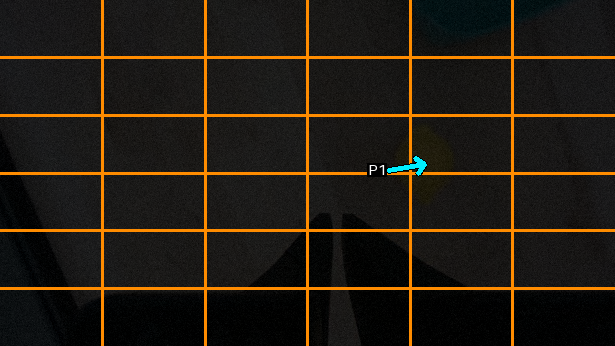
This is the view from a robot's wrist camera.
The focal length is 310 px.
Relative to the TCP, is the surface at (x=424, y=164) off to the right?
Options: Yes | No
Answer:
Yes
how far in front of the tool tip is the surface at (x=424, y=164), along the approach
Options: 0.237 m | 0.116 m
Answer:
0.116 m
